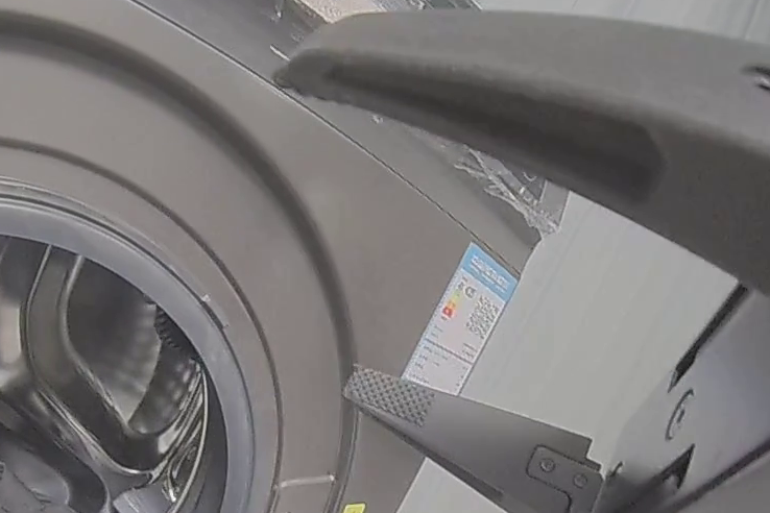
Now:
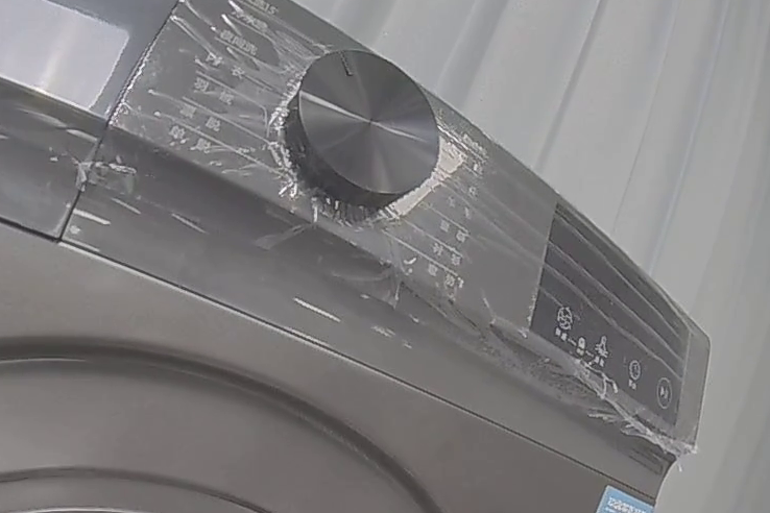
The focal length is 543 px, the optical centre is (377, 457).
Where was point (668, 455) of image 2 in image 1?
[533, 229]
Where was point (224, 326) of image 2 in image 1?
[128, 17]
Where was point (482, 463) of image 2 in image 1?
[351, 185]
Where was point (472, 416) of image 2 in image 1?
[343, 138]
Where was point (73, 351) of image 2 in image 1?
out of view
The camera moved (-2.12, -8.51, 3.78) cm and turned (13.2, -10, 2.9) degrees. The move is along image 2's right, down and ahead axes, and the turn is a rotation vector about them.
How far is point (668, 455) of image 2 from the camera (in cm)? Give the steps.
Same point in image 1: (533, 229)
Lens distortion: too large to triangulate
Estimated depth: about 33.9 cm
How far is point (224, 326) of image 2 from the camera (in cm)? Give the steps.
Same point in image 1: (128, 17)
Lens distortion: too large to triangulate
Estimated depth: about 19.2 cm
